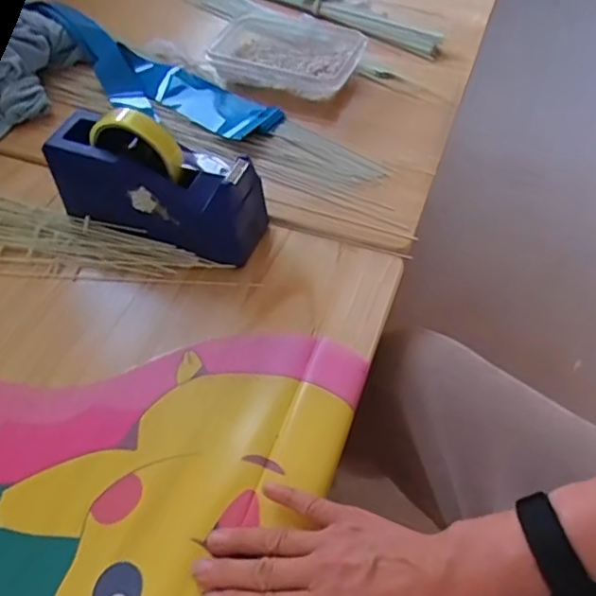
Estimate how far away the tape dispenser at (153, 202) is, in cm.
57.5
